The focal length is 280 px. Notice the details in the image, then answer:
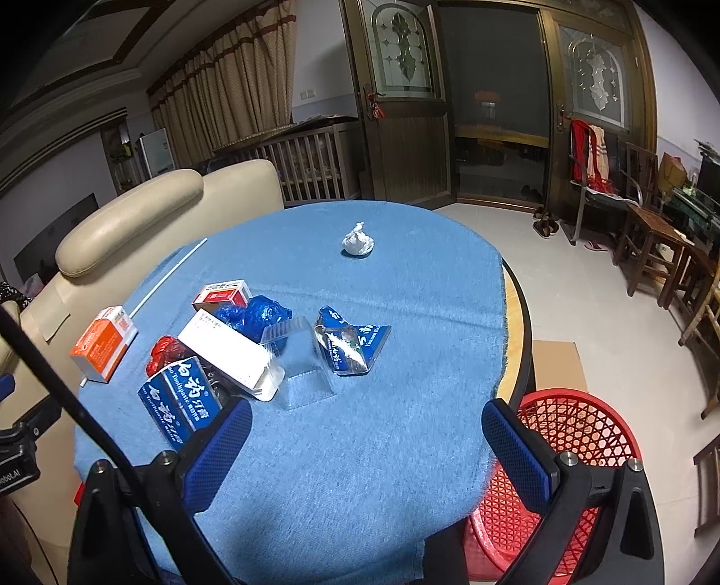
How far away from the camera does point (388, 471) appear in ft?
0.668

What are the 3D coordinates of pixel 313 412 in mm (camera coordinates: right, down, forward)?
(-50, 94, 257)

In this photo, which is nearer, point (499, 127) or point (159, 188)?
point (159, 188)

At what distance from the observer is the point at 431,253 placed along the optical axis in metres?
0.460

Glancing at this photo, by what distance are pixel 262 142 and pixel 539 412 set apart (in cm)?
257.2

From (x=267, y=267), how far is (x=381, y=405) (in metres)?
0.367

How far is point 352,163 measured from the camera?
1.970 m

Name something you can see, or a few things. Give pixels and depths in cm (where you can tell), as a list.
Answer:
- long white box (229, 353): 26.0 cm
- orange box (104, 341)
- blue toothpaste box (179, 402): 19.8 cm
- blue bag (256, 317): 29.4 cm
- blue cloth (405, 288): 39.0 cm
- blue foil wrapper (351, 341): 29.5 cm

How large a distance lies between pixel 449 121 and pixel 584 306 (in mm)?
1801

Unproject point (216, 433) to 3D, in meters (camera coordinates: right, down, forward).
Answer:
(-0.050, 0.039, 0.077)

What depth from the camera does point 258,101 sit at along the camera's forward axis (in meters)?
2.200

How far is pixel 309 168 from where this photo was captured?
6.591ft

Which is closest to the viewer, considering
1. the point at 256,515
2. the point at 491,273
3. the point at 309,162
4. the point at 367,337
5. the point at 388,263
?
the point at 256,515

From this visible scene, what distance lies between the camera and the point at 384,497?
0.186 metres

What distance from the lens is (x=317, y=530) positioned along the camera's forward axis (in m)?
0.168

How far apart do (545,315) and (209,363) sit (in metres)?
1.366

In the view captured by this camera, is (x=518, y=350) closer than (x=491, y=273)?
Yes

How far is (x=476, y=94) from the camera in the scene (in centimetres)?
166.4
